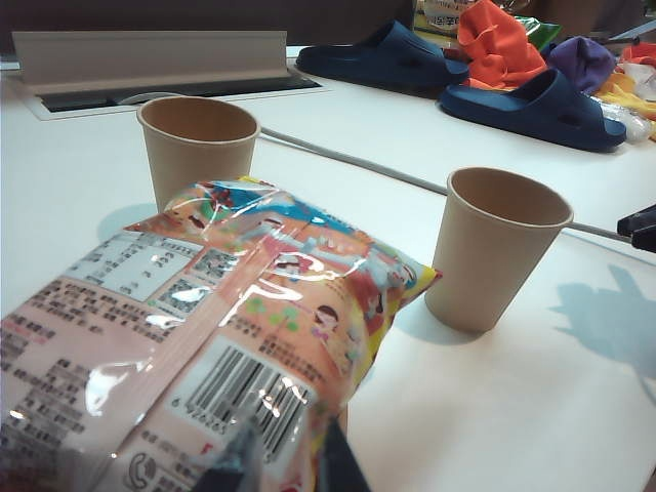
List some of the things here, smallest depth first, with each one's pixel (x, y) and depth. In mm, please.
1. brown paper cup: [497, 226]; 258 mm
2. brown paper cup: [189, 139]; 268 mm
3. dark blue slipper: [548, 108]; 669 mm
4. dark blue slipper: [394, 57]; 730 mm
5. clear plastic bag: [639, 128]; 740 mm
6. orange cloth: [501, 53]; 815 mm
7. green plastic package: [540, 34]; 858 mm
8. purple cloth: [584, 62]; 859 mm
9. yellow cloth: [618, 89]; 870 mm

